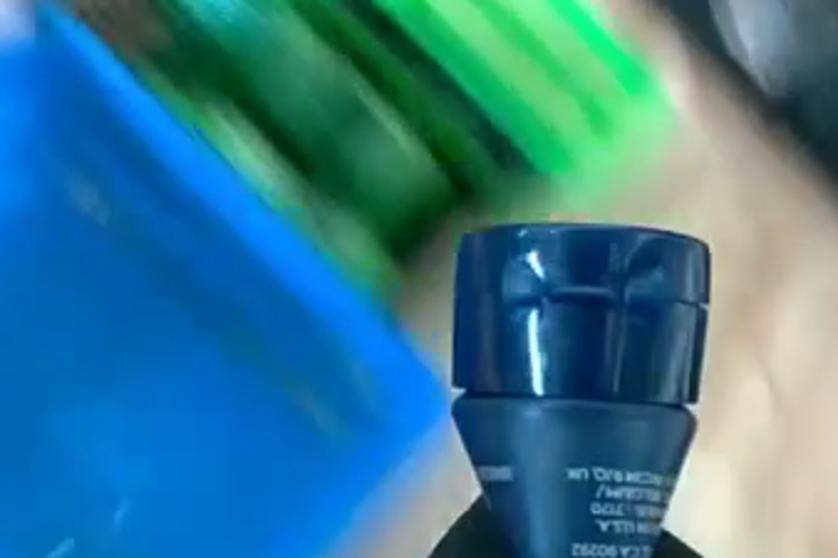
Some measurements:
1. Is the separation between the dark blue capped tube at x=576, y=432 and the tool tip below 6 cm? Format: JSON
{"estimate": true}
